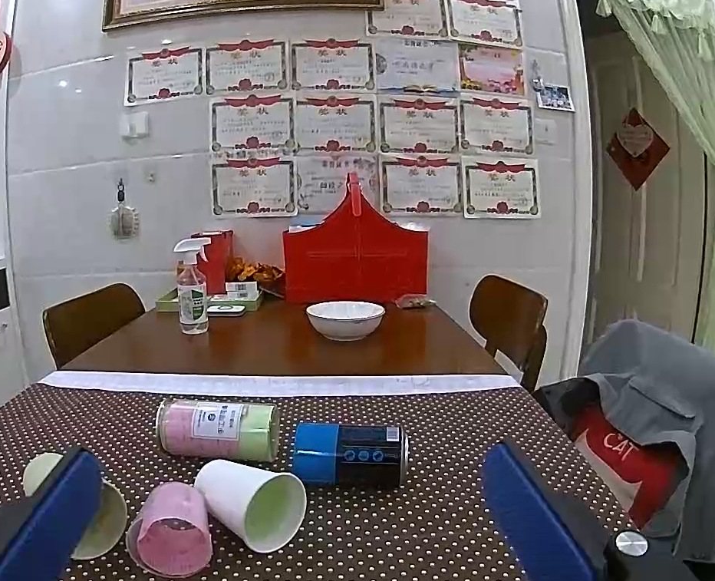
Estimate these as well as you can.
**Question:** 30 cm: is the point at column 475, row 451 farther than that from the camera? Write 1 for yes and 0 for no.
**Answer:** 1

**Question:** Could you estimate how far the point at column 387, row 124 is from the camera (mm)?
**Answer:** About 1471 mm

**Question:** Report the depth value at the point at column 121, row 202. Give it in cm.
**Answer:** About 148.3 cm

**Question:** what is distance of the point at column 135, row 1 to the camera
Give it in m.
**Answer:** About 1.343 m

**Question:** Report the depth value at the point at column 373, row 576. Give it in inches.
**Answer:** About 13.2 in

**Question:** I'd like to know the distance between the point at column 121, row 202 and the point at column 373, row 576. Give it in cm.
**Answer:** About 151.9 cm

